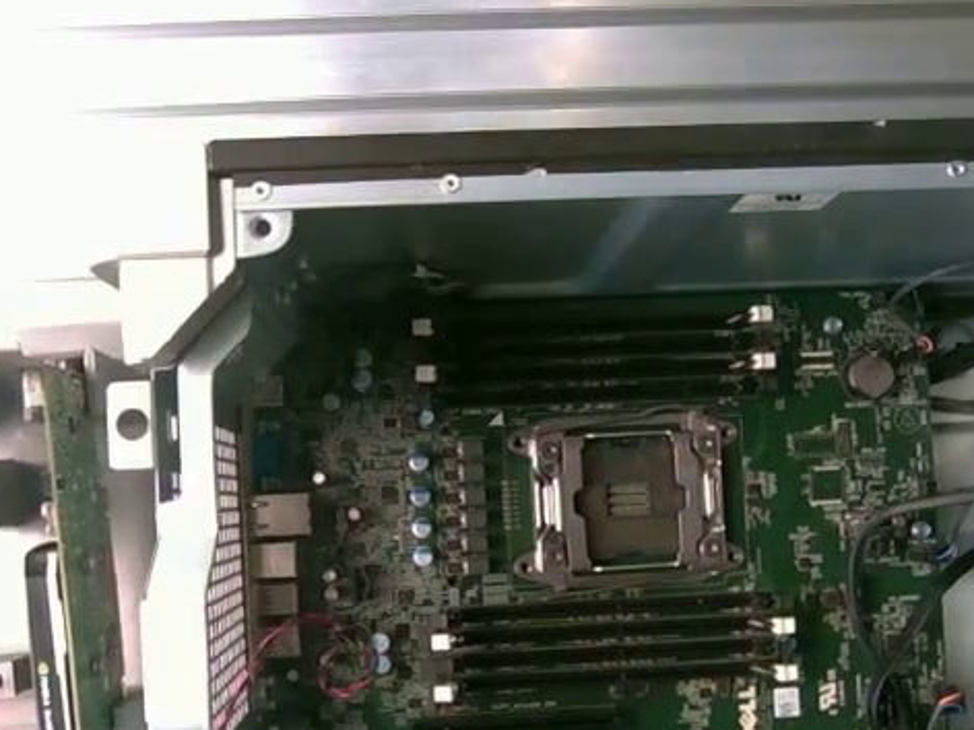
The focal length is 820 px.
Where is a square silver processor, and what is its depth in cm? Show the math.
Pixel: (628, 485)
Edges: (536, 504), (723, 495)
Size in pixels = sqrt((723 - 536)^2 + (504 - 495)^2) = 187 px
Real size ≈ 8.4 cm
Depth = focal length * real size / size in pixels = 820 * 8.4 / 187 = 36.8 cm
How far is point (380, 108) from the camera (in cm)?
38.7
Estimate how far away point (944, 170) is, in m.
0.221
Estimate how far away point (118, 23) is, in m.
0.385
